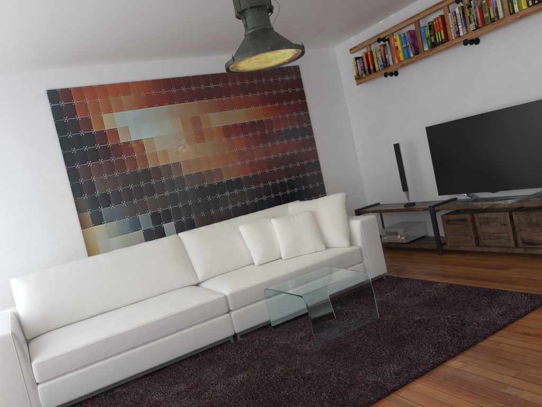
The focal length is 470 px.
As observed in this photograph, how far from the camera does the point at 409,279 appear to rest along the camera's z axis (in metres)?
4.02

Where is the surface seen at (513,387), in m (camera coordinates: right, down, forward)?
(1.10, 0.83, 2.12)

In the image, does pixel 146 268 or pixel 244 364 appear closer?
pixel 244 364

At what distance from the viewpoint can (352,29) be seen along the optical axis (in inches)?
206

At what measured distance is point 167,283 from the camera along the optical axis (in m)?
3.76

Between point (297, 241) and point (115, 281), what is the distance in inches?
59.3

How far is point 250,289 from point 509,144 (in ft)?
8.19

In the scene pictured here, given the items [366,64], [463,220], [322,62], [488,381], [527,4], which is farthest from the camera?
[322,62]

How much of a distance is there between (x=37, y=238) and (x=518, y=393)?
379 cm

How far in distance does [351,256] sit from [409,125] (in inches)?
74.4

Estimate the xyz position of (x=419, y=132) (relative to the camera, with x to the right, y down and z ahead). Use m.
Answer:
(1.59, -0.76, 5.00)

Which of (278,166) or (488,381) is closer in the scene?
(488,381)

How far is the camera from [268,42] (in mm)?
3090

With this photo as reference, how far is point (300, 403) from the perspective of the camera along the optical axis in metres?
2.35

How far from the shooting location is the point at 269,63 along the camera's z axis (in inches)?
135

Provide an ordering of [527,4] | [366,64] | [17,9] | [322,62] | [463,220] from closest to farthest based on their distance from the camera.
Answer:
[17,9]
[527,4]
[463,220]
[366,64]
[322,62]

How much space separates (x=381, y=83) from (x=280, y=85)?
3.76 ft

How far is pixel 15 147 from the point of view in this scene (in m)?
4.07

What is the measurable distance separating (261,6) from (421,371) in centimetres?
248

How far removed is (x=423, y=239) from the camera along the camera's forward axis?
5.09 meters

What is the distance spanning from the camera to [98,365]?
2.97 meters

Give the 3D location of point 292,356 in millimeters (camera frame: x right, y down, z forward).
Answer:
(138, 960, 2952)

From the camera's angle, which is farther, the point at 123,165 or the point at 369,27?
the point at 369,27
